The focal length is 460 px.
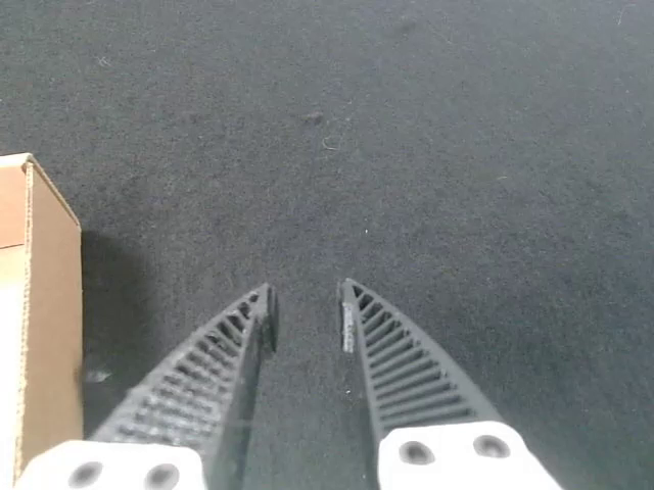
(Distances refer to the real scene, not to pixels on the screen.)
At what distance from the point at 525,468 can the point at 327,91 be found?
0.251 meters

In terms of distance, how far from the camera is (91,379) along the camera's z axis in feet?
0.617

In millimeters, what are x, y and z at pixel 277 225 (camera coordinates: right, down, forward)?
(-22, -7, 232)

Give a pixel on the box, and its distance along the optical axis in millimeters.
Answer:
(41, 307), 161 millimeters

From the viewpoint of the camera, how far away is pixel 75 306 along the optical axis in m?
0.195

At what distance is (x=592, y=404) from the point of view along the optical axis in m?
0.188

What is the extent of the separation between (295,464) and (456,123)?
0.204 meters

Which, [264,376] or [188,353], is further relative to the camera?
[264,376]

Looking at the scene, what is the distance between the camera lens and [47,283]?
17.2cm

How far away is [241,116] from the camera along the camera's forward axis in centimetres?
27.4

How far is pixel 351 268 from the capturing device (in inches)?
8.65

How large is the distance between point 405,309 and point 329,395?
5.1 cm

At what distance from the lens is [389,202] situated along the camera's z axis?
24.1 centimetres

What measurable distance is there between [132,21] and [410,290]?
26.8cm

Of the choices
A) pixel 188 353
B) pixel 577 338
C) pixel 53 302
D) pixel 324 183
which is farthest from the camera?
pixel 324 183

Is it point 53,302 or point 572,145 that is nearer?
point 53,302

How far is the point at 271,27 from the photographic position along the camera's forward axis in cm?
32.4

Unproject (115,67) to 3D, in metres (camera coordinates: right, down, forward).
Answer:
(-0.130, -0.109, 0.295)
